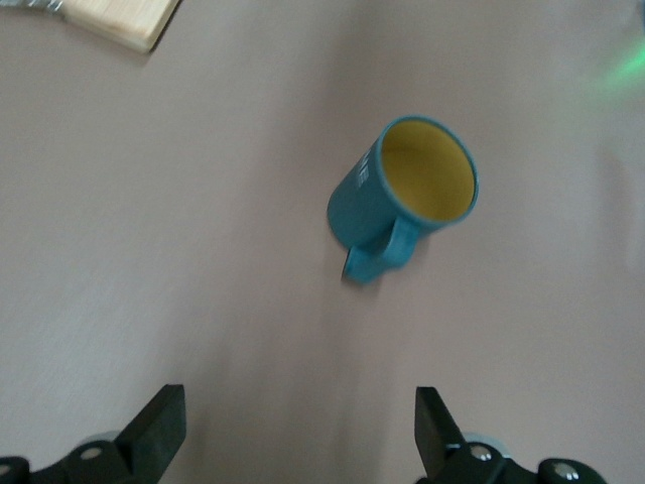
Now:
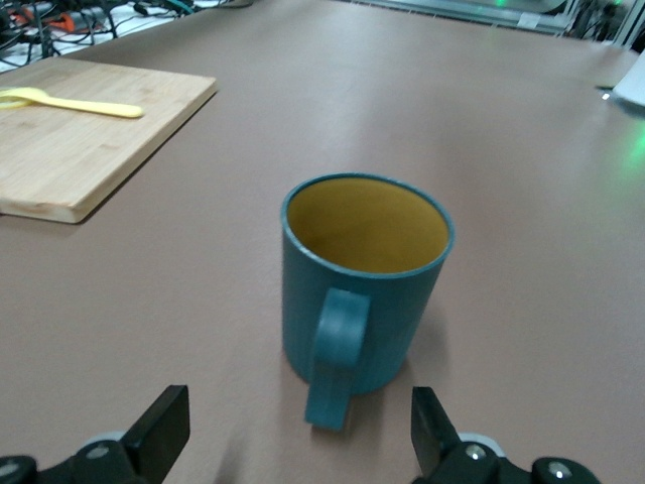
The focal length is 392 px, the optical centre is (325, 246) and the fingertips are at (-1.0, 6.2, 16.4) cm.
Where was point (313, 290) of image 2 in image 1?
[384, 215]
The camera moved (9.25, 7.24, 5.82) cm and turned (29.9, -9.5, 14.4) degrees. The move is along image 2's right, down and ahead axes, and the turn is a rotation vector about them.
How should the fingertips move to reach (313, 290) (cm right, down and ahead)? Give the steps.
Match in image 1: (384, 215)
Lens distortion: small
With the camera's turn undone = (384, 215) rotated by (-29.9, 9.5, -14.4) degrees = (480, 407)
Parallax in x = 480 - 313 = 167 px
Pixels from centre = 480 - 325 = 155 px
Depth = (focal length · move right - pixels from centre · move ahead) / parallax = (392 · 9.25 - 155 · 5.82) / 167 = (3626 - 902.1) / 167 = 2723.9 / 167 = 16.3 cm
Right of the camera = (x - centre x) · depth / focal length = (313 - 325) · 16.3 / 392 = -0.5 cm
Down from the camera = (y - centre y) · depth / focal length = (290 - 246) · 16.3 / 392 = 1.8 cm
Offset = (right, down, depth) - fingertips = (-0.5, 1.8, 16.3) - (-1.0, 6.2, 16.4) = (0.5, -4.4, -0.1) cm
Would closing now pinch that exact spot? no
